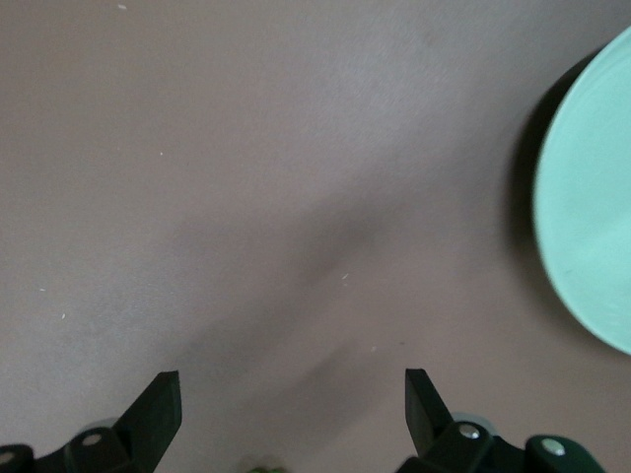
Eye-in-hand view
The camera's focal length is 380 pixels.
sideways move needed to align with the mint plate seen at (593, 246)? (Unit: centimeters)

right by 17.5

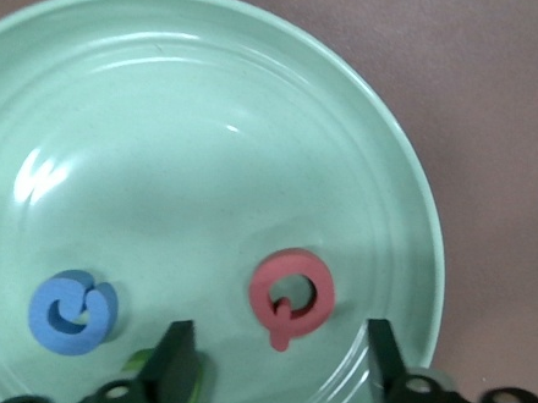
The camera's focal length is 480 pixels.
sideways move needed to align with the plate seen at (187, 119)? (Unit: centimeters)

left by 3.5

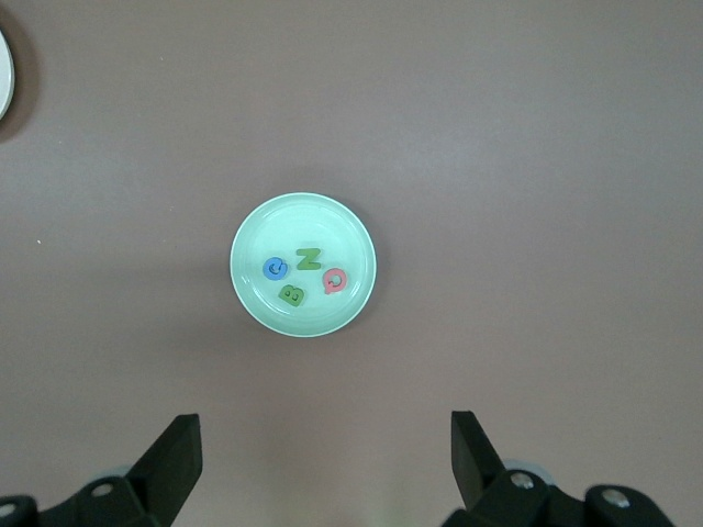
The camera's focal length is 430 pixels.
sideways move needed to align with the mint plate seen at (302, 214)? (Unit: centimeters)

left by 5.6

